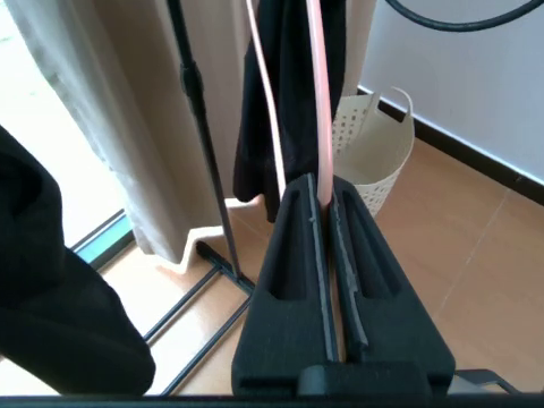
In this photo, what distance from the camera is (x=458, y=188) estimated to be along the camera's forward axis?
1424mm

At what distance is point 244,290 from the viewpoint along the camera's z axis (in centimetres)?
121.3

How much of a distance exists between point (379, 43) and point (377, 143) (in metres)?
0.43

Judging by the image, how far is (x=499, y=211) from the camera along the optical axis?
135.3 centimetres

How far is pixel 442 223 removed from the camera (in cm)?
133.4

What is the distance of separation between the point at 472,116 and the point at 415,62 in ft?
1.00

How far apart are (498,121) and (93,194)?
143.6 centimetres

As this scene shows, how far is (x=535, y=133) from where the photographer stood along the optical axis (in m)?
1.24

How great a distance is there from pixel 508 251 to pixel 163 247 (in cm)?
118.0

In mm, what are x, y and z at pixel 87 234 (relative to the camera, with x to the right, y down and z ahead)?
(-621, 102, 1280)

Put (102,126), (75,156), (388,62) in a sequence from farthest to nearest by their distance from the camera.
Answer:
(388,62) → (75,156) → (102,126)

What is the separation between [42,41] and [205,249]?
816 millimetres

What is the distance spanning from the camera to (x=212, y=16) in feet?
2.55

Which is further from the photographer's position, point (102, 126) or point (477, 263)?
point (477, 263)

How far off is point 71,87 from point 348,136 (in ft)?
3.02

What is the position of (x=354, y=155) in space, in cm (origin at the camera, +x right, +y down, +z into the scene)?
(31.7, -18.5, 140.6)

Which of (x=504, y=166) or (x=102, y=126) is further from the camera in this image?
(x=504, y=166)

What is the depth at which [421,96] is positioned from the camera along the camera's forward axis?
1504 millimetres

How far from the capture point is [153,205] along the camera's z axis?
3.354 feet

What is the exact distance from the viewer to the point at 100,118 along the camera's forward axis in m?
0.74

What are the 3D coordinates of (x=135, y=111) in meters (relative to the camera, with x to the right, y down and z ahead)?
(-0.296, -0.201, 0.820)

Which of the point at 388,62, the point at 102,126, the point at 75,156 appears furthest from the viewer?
the point at 388,62

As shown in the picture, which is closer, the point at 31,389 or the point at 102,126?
the point at 102,126
